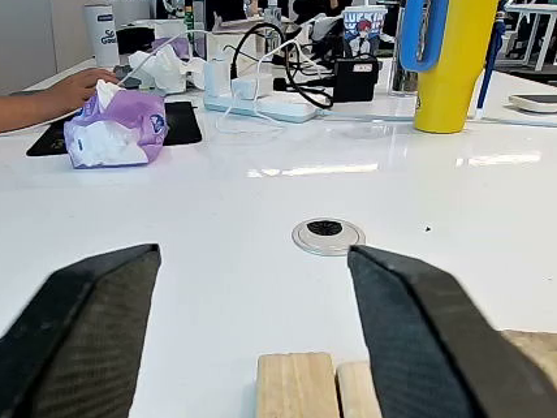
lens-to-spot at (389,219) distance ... 35.7 centimeters
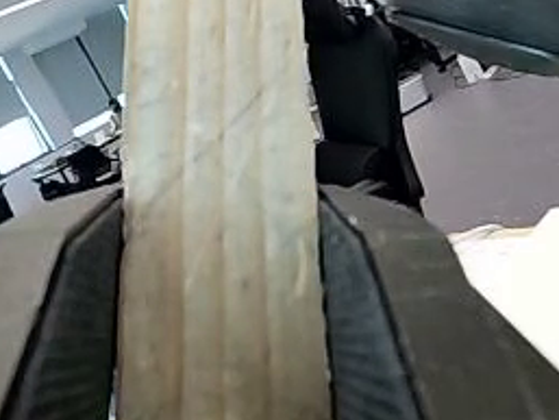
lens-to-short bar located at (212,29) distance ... 9.7 centimeters
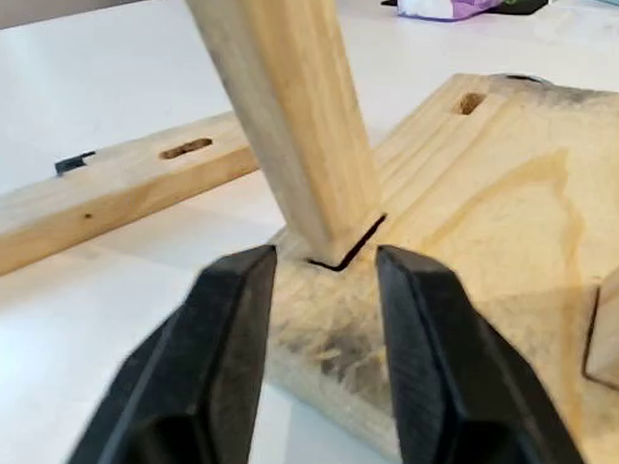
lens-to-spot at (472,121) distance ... 18.7 centimeters
